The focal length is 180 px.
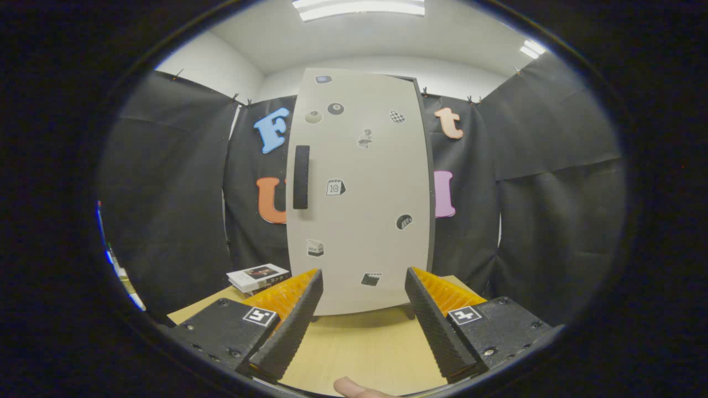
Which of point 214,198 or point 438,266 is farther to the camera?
point 438,266

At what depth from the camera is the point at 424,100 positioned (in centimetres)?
98.9

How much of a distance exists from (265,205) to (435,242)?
3.301 ft

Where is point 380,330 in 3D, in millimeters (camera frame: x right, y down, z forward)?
(64, 441, 431)

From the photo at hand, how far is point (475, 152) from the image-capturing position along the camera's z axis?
0.968 meters

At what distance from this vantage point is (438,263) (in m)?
1.010

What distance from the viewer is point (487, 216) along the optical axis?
0.951 meters

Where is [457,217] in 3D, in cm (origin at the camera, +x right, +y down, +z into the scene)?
(59.5, 7.9, 99.2)

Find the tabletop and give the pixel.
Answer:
[354, 348]

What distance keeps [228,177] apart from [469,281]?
175.4 centimetres

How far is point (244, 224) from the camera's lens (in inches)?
33.99

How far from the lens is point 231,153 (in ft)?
2.951

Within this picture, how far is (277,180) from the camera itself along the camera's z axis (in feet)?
2.900

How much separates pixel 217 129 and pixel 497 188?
186.4 centimetres

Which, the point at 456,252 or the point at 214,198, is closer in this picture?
the point at 214,198

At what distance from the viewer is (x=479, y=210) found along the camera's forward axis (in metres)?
0.967

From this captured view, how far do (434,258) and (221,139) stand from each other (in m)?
1.604
